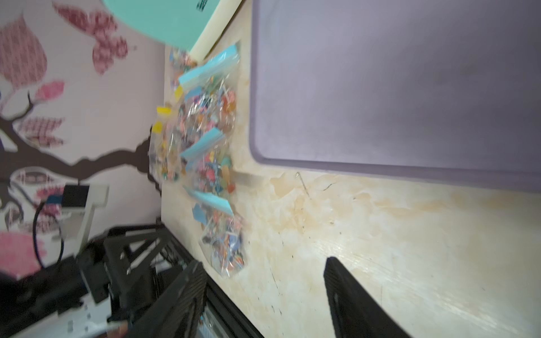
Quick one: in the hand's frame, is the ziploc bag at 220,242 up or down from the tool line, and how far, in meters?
0.182 meters down
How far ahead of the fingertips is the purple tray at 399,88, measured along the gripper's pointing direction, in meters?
Roughly 0.110 meters
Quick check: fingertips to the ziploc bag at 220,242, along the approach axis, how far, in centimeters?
Roughly 18.3 centimeters
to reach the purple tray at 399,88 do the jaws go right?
Yes
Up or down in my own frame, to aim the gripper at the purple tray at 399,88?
Up
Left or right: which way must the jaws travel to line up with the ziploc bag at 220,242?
Left
